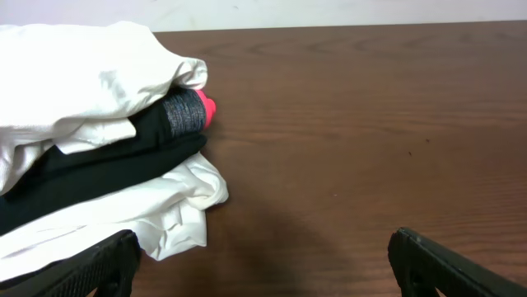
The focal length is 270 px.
The left/right gap between the gripper fingers and the cloth seen at (x=156, y=209) measures 8.5 cm to the left.
